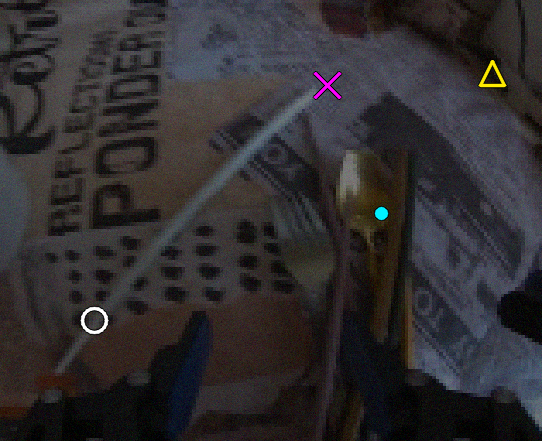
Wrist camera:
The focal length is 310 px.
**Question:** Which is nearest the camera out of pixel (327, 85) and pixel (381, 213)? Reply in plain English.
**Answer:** Pixel (381, 213) is closer.

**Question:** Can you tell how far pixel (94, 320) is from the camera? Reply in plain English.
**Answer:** That's 12.5 cm.

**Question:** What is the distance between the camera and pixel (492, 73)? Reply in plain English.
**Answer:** The camera is 28.7 cm from pixel (492, 73).

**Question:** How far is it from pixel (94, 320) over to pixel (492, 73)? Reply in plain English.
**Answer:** Somewhere around 46.7 cm.

